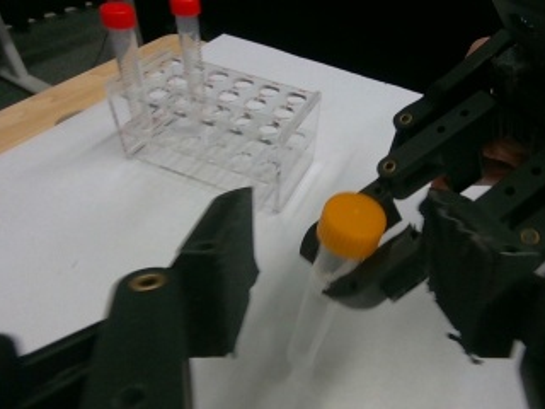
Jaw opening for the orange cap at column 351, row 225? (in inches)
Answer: 0.8 inches
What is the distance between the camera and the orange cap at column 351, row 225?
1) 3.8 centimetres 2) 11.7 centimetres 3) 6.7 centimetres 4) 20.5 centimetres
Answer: 2
